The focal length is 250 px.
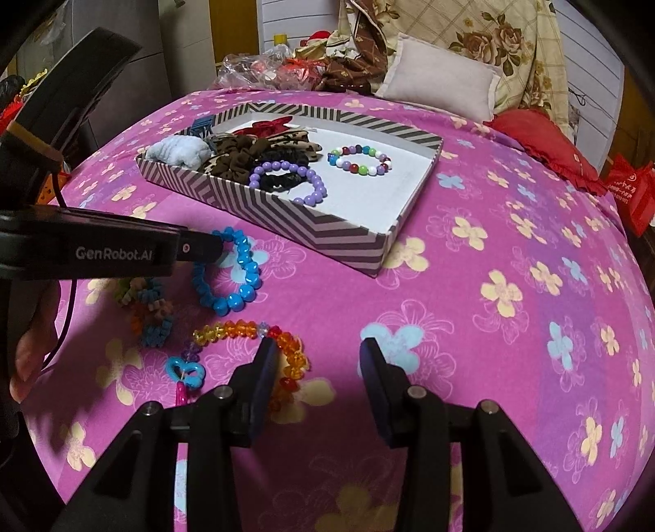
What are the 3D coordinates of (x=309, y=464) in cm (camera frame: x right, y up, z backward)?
(-0.3, -8.5, -9.3)

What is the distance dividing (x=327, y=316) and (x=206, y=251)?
86 millimetres

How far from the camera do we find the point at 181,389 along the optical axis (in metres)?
0.11

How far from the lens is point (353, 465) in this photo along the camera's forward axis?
9.2cm

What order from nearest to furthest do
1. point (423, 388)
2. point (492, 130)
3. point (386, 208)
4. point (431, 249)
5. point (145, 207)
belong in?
point (423, 388) → point (431, 249) → point (386, 208) → point (145, 207) → point (492, 130)

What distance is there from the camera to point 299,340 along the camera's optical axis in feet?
0.43

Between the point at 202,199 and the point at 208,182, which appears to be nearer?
the point at 208,182

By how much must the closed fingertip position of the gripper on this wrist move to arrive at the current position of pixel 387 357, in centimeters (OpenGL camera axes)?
(3.7, -0.5, 0.3)

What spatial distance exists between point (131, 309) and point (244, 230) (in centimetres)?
10.8

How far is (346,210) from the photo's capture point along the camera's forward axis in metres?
0.20

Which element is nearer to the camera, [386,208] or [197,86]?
[386,208]

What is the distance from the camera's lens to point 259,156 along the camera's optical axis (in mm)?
235

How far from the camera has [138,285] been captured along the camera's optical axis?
0.14m

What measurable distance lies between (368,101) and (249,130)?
355mm

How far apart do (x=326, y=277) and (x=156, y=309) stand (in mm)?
114

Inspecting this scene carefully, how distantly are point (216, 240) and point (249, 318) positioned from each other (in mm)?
57

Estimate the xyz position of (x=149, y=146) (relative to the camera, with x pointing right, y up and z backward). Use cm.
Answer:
(-33.7, 26.9, -36.9)

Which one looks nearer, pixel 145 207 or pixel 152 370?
pixel 152 370

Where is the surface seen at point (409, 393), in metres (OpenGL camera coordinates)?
(0.031, -0.037, -0.073)

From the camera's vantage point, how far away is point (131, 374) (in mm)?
116

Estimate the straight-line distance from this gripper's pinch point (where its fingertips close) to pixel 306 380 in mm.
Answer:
18

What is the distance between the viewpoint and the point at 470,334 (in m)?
0.13

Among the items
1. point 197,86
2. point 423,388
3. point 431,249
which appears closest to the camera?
point 423,388

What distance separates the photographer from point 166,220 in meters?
0.21

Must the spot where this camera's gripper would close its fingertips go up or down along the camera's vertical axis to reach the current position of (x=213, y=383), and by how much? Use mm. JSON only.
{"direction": "down", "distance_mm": 19}

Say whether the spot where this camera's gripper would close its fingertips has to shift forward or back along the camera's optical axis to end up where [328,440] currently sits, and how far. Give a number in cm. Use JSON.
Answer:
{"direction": "back", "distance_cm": 2.8}

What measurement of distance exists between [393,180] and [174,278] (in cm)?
22.0
